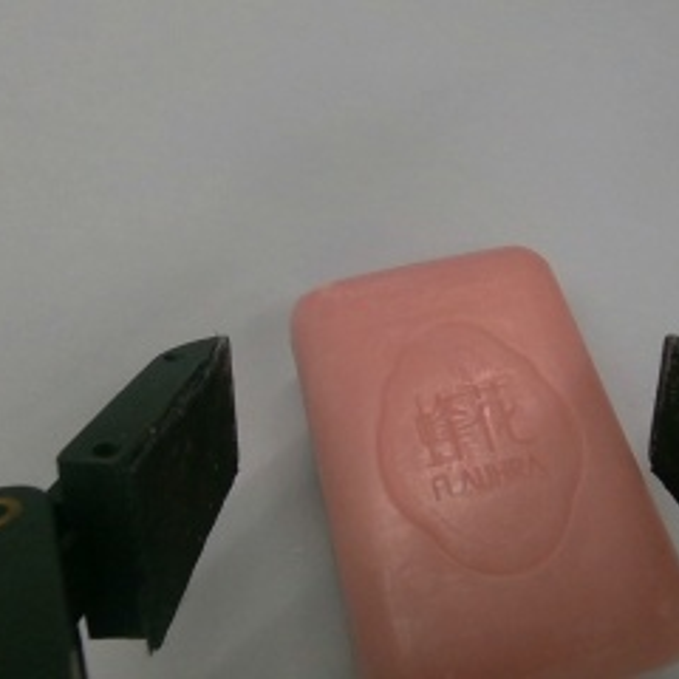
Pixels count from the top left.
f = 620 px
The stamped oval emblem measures 3.8cm across.
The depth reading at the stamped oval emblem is 10.1cm.
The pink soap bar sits 9.2cm from the camera.
